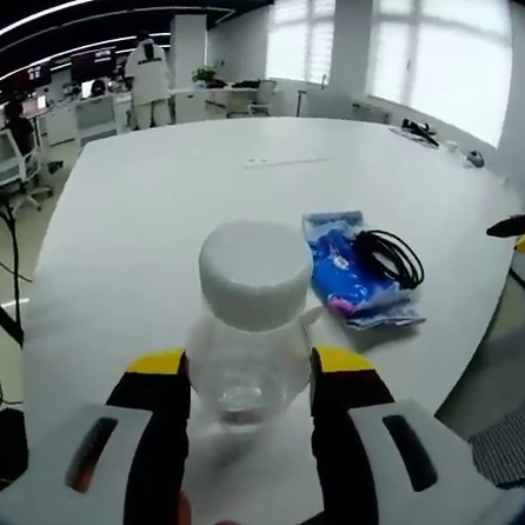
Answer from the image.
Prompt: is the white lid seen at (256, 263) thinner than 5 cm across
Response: Yes

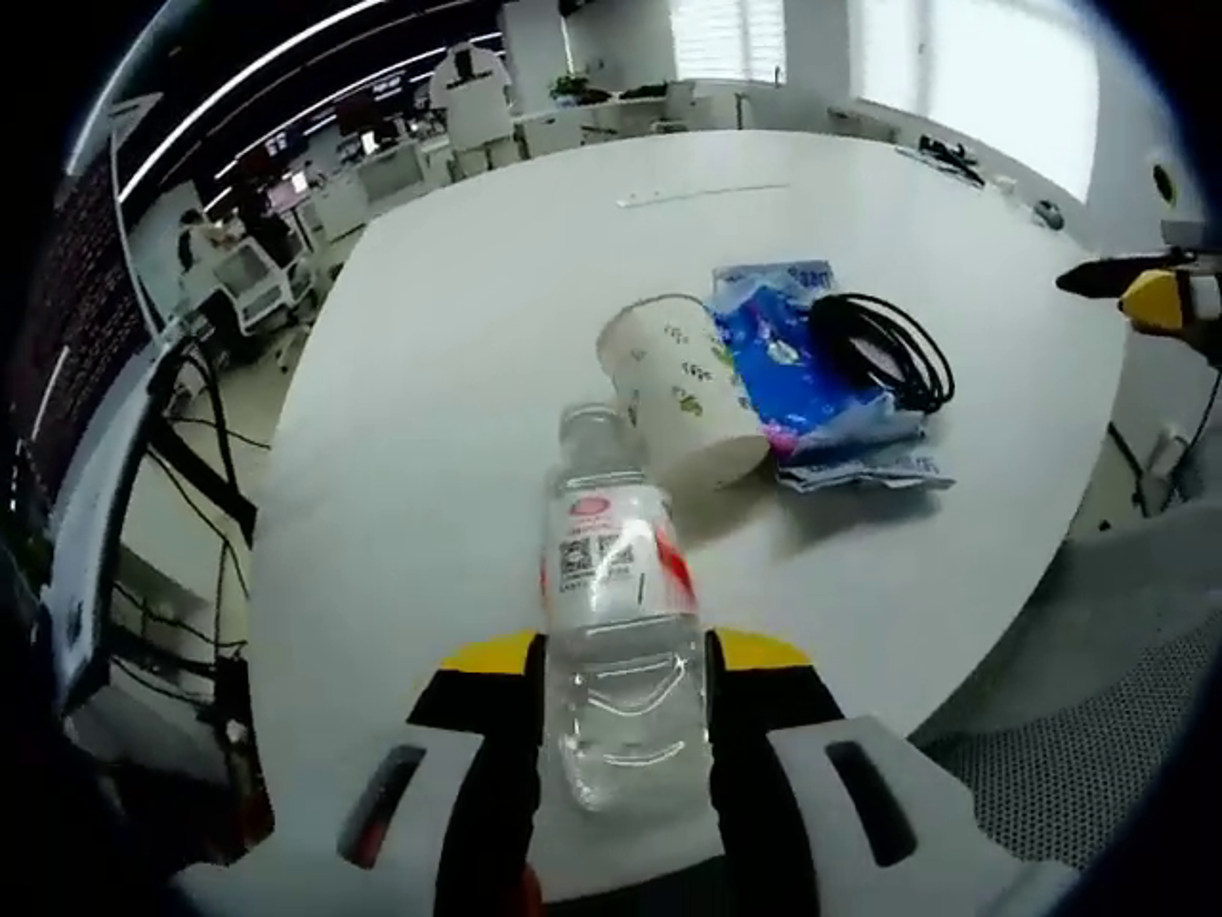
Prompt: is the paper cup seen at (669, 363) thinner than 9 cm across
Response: Yes

